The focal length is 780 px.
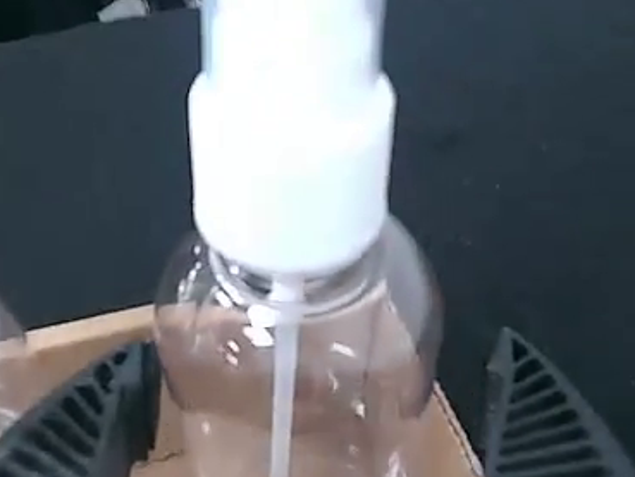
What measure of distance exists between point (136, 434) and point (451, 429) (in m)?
0.06

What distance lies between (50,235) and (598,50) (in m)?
0.20

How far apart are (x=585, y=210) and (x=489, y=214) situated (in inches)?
1.06

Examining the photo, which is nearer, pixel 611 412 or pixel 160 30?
pixel 611 412

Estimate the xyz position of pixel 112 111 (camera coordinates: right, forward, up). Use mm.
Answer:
(-70, 264, 44)

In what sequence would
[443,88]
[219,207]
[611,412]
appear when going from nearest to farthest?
1. [219,207]
2. [611,412]
3. [443,88]

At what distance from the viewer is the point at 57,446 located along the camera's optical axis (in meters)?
0.10

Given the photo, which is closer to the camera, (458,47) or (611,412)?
(611,412)

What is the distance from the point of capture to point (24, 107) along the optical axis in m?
0.27

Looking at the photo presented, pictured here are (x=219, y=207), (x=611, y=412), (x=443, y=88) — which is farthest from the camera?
(x=443, y=88)

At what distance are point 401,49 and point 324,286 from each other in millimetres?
200

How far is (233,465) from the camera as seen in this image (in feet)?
0.42

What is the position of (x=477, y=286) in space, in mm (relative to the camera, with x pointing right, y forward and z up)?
(43, 218, -13)

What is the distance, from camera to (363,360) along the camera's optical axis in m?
0.11

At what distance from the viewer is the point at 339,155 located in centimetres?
8.8

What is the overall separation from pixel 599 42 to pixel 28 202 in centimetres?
20.2

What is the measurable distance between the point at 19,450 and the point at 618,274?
17.1 cm

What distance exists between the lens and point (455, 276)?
221mm

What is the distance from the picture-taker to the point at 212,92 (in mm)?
88

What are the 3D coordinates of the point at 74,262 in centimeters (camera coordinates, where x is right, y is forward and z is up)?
(-7.1, 22.3, -0.7)

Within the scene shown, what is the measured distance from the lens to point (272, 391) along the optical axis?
0.371ft

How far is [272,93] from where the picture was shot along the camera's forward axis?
84 mm
